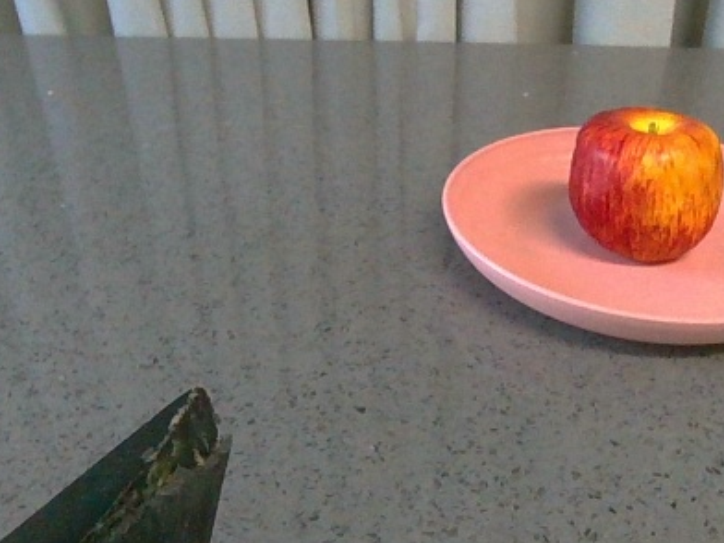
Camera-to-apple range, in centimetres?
31.6cm.
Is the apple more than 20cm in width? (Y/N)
N.
